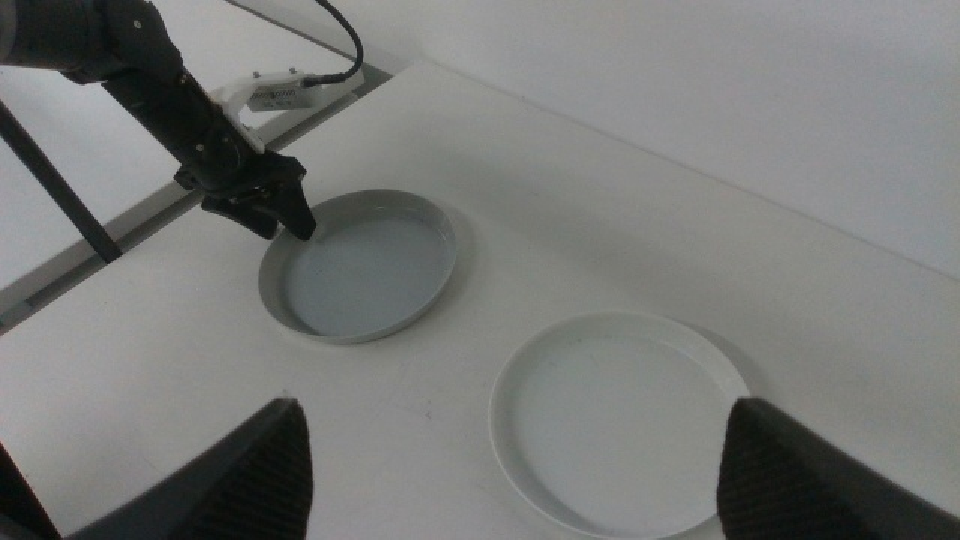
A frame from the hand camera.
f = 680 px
Question: Could you tell me whether the grey bowl at [362, 267] would fit into a gap 400 millimeters wide?
1: No
2: Yes
Answer: 2

Question: Of the grey bowl at [362, 267] and the white bowl at [623, 420], which sits deeper in the scene?
1: the grey bowl
2: the white bowl
Answer: 1

Question: Estimate the camera's range to the dark rail at [60, 197].
1: 152 millimeters
2: 300 millimeters
3: 593 millimeters
4: 1172 millimeters
Answer: 3

